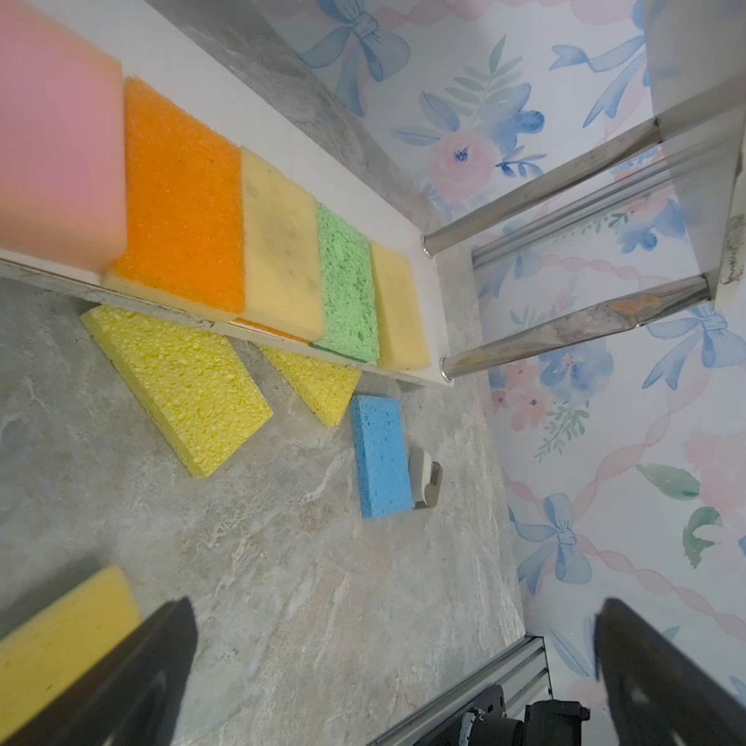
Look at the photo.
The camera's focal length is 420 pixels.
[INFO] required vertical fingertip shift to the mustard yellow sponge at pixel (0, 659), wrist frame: Down: 0.098 m
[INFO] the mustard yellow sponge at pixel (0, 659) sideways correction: Left: 0.174 m
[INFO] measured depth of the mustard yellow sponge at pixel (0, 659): 0.183 m
